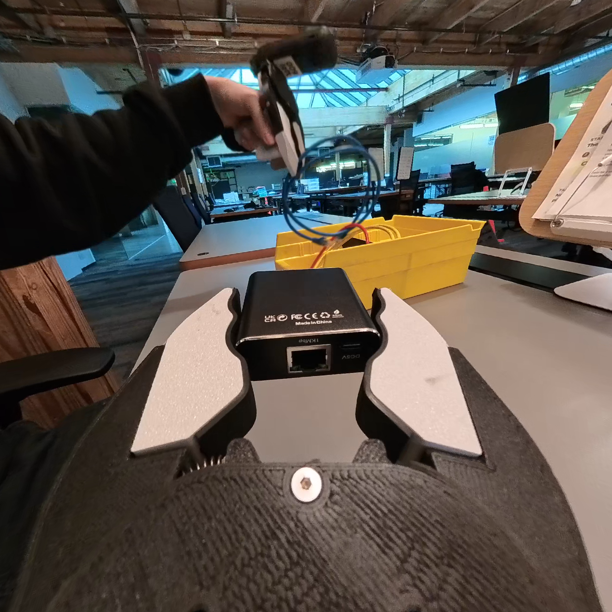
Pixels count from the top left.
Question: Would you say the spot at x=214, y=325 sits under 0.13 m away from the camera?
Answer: yes

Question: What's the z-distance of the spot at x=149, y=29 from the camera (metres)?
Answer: about 3.782 m

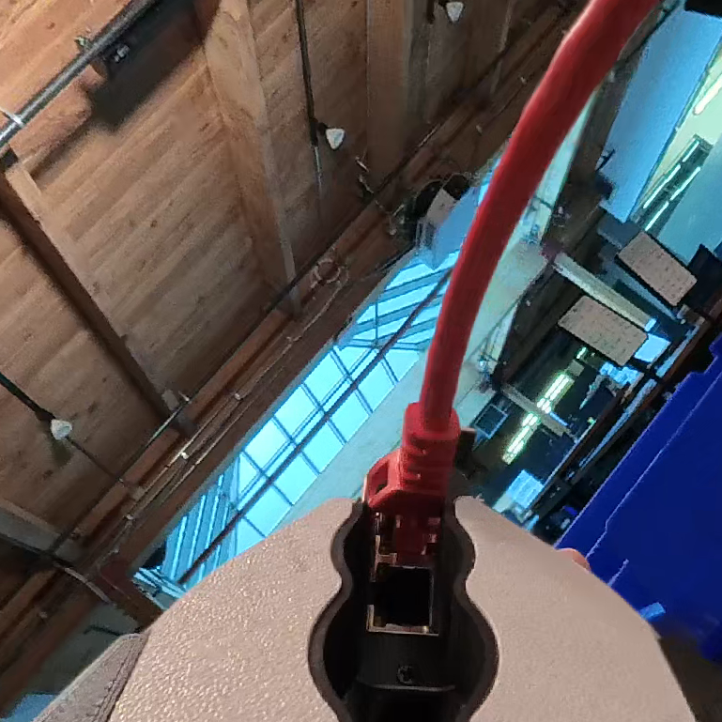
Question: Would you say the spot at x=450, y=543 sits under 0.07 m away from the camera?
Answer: no

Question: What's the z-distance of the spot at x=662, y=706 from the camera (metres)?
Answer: about 0.075 m

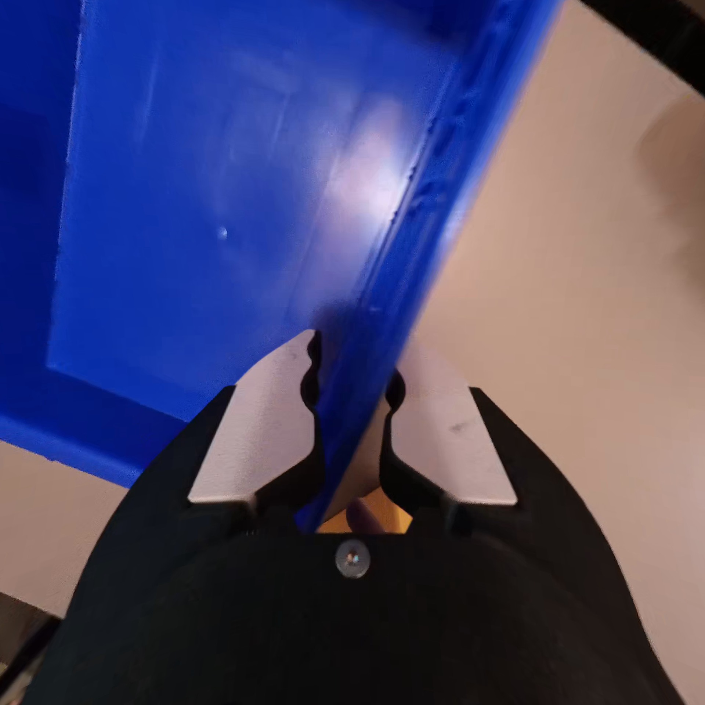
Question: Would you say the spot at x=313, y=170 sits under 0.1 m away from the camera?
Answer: no

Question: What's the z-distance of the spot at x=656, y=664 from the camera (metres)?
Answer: about 0.042 m

